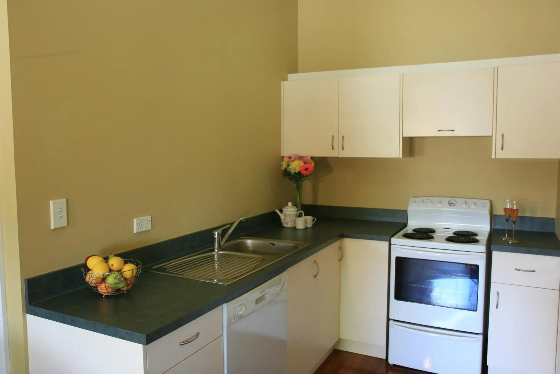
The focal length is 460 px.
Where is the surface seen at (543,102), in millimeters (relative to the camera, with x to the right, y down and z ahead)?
(1620, -522, 2820)

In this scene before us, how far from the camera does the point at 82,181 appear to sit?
1.88 meters

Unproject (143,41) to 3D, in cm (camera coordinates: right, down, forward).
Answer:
(-65, -69, 217)

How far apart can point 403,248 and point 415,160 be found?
32.7 inches

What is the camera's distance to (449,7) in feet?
10.9

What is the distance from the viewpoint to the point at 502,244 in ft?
9.18

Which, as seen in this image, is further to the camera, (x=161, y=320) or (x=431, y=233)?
(x=431, y=233)

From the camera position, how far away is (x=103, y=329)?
1.52m

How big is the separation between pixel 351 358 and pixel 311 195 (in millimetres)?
1347

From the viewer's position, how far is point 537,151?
286 cm

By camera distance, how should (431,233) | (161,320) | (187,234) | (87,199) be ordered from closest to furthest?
(161,320)
(87,199)
(187,234)
(431,233)

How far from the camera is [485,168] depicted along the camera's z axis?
329cm

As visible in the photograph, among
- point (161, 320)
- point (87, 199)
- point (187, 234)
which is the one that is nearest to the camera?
point (161, 320)

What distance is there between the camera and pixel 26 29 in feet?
5.39

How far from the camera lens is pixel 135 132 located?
2.14 metres

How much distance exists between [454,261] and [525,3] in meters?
1.82

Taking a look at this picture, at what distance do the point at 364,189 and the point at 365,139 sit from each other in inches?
21.3

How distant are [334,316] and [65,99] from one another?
2.22 metres

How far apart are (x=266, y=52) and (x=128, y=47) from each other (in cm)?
142

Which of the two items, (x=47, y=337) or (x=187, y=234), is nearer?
(x=47, y=337)

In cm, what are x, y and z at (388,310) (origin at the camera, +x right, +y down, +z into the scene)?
(74, 84, 311)

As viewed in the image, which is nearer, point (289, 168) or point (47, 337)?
point (47, 337)

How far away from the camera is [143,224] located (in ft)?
7.22
